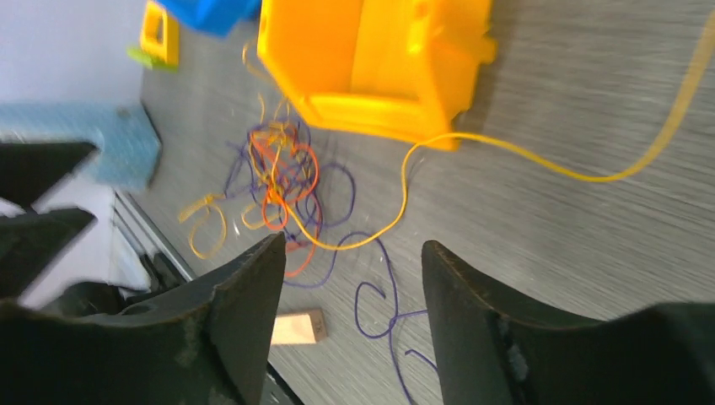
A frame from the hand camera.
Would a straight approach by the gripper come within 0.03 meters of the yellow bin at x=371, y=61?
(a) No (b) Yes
(b)
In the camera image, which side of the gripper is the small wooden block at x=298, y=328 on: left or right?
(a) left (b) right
(a)
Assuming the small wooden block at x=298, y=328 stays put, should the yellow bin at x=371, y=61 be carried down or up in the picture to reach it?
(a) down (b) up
(a)
